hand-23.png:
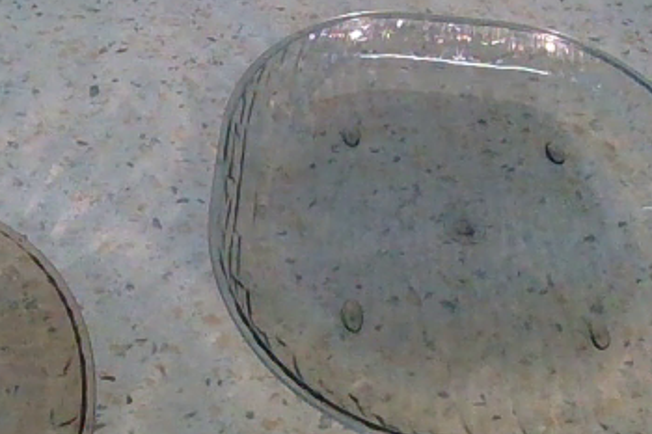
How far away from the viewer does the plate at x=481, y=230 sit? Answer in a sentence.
From the viewpoint of this photo, the plate at x=481, y=230 is 8.3 inches away.
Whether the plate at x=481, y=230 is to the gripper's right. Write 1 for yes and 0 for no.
1
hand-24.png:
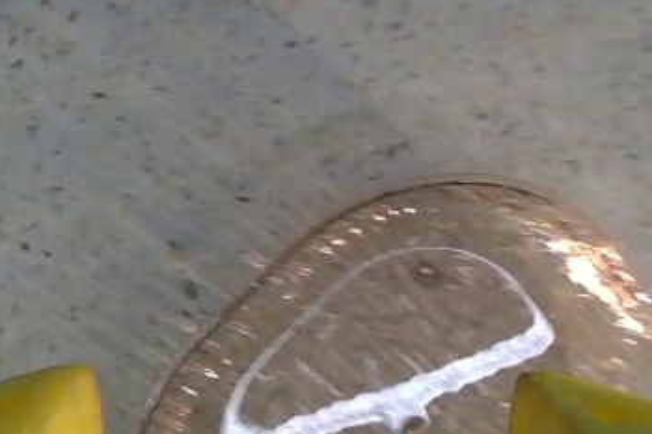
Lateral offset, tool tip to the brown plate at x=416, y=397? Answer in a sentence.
Relative to the jaws, the side-to-side position of the brown plate at x=416, y=397 is 1.2 inches right.
